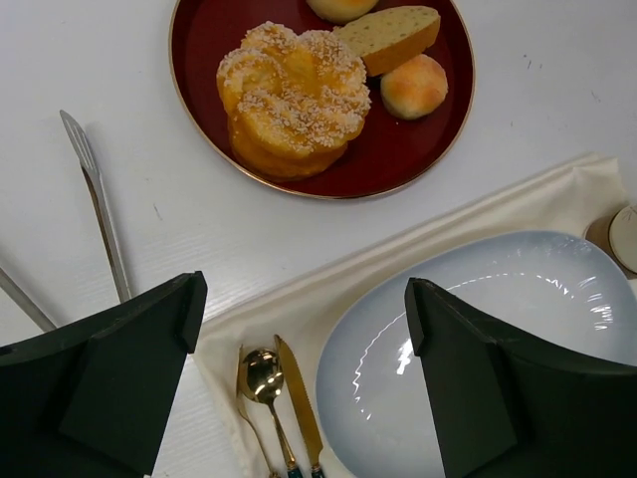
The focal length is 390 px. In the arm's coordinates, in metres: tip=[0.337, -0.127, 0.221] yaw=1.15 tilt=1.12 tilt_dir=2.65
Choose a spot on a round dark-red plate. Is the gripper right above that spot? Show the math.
Round dark-red plate: pixel (394, 149)
Spot straight below the gripper: (278, 314)
Offset right in the image ≈ 0.110 m
Offset up in the image ≈ 0.163 m
Image right, in the arm's axes = (cos(yaw), sin(yaw)) = (cos(1.15), sin(1.15)) = (0.408, 0.913)
Image up, in the arm's axes = (-sin(yaw), cos(yaw)) = (-0.913, 0.408)
Move = offset right × image right + offset up × image up = 0.110 × (0.408, 0.913) + 0.163 × (-0.913, 0.408) = (-0.104, 0.167) m
Target = tip + move = (0.337, -0.127) + (-0.104, 0.167) = (0.233, 0.040) m
Length of the move = √((-0.104)² + 0.167²) = 0.197 m
Lined up (within 0.02 m)? 0.197 ≥ 0.02, so no
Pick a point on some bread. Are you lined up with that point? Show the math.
Bread: pixel (414, 89)
Spot straight below the gripper: (278, 314)
Offset right in the image ≈ 0.119 m
Offset up in the image ≈ 0.208 m
Image right, in the arm's axes = (cos(yaw), sin(yaw)) = (cos(1.15), sin(1.15)) = (0.408, 0.913)
Image up, in the arm's axes = (-sin(yaw), cos(yaw)) = (-0.913, 0.408)
Move = offset right × image right + offset up × image up = 0.119 × (0.408, 0.913) + 0.208 × (-0.913, 0.408) = (-0.141, 0.194) m
Target = tip + move = (0.337, -0.127) + (-0.141, 0.194) = (0.196, 0.067) m
Length of the move = √((-0.141)² + 0.194²) = 0.240 m
Lined up (within 0.02 m)? 0.240 ≥ 0.02, so no
